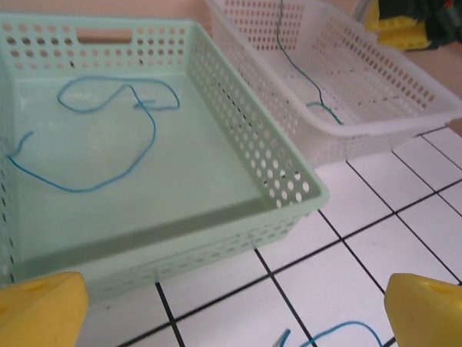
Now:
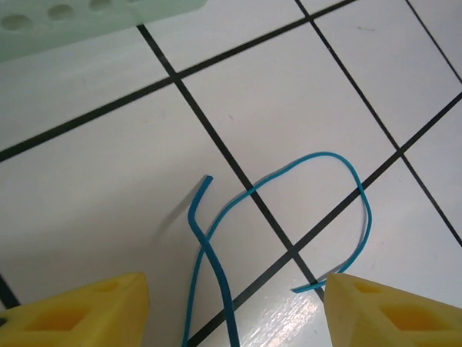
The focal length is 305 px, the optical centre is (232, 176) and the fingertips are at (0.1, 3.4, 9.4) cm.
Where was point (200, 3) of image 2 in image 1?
[283, 236]
